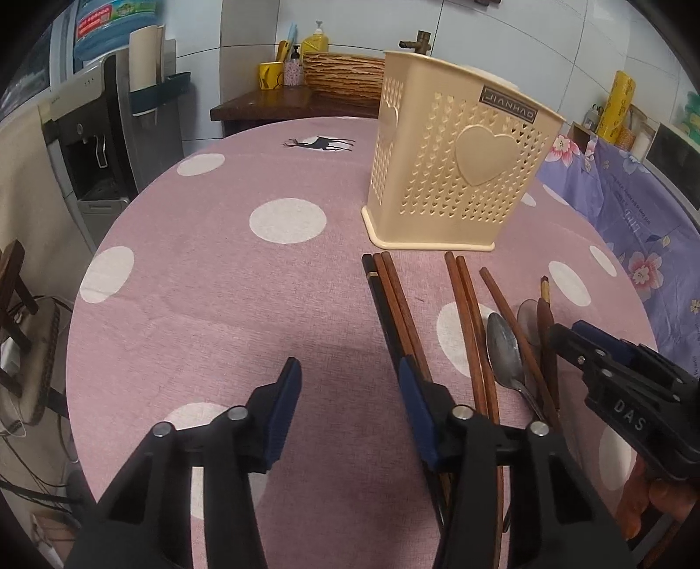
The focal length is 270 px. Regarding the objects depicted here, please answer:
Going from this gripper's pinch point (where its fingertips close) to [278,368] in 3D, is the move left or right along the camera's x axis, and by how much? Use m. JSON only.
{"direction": "left", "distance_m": 0.041}

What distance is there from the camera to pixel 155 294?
6.51 inches

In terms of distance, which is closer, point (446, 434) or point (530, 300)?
point (446, 434)

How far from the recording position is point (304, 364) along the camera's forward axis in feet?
0.500

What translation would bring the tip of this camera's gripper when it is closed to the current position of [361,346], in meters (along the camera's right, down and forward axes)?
(0.007, -0.002, 0.034)

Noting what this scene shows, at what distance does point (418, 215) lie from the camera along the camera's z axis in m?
0.203

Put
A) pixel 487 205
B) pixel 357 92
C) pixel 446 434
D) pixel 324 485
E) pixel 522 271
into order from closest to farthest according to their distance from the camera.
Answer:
pixel 446 434, pixel 324 485, pixel 487 205, pixel 522 271, pixel 357 92

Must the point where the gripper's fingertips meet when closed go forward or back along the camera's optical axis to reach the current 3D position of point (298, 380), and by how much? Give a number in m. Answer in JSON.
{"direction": "back", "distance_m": 0.022}

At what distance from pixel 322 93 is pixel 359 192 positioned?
518mm

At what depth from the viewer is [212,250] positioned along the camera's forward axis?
19.9 centimetres

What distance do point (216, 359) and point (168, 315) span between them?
0.178ft

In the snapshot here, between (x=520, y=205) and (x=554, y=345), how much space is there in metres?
0.285

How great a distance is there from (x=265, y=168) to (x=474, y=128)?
248 mm

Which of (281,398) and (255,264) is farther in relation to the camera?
(255,264)

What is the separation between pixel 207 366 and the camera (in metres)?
0.142

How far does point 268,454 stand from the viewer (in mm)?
66

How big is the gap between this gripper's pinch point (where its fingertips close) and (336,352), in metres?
0.031

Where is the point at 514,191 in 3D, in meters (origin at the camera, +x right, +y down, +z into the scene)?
(0.140, -0.088, 0.187)

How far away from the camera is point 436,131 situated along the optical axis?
0.463 ft

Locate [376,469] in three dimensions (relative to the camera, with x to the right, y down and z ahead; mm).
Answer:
(14, 92, 119)

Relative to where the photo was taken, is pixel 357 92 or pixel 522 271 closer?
pixel 522 271

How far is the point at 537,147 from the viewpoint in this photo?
0.488ft

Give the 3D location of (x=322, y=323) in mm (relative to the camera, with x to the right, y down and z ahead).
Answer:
(-18, 19, 172)

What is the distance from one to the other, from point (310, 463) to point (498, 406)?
0.399ft

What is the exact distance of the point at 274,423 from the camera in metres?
0.077

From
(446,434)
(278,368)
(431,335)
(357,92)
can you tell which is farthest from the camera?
(357,92)

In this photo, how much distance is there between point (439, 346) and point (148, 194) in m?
0.359
